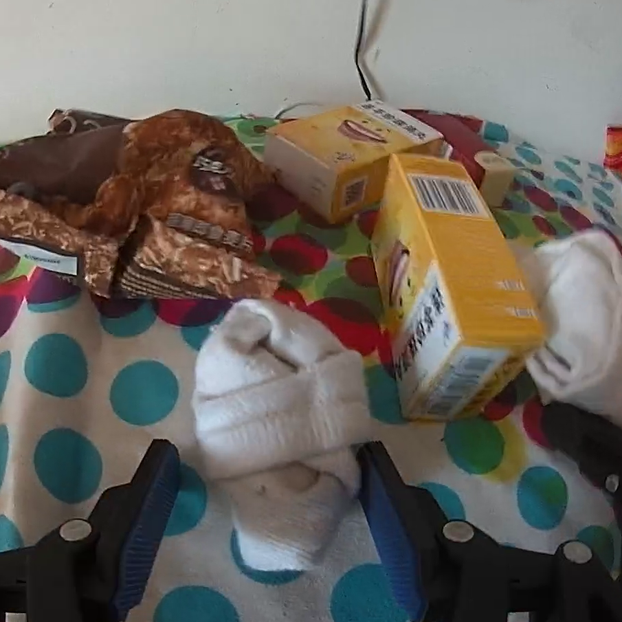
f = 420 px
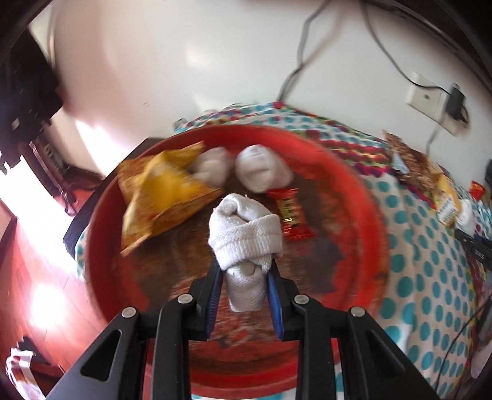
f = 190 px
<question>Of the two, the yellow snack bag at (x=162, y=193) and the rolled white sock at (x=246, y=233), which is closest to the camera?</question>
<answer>Going with the rolled white sock.</answer>
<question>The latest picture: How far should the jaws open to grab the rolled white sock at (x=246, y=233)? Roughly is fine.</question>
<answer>Around 40 mm, I'd say.</answer>
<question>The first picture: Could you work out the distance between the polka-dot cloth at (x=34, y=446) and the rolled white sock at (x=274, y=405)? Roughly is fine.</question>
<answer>Around 76 mm, point to point.</answer>
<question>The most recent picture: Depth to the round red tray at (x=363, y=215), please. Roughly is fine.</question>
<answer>Somewhere near 188 mm.</answer>
